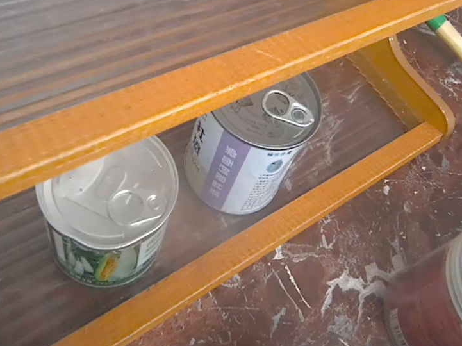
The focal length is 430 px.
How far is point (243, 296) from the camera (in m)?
0.30
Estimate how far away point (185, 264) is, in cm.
28.1
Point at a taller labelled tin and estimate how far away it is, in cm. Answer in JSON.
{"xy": [248, 140], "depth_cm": 24.7}
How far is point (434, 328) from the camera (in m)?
0.27
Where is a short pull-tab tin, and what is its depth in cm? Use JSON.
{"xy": [283, 107], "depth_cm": 26.6}
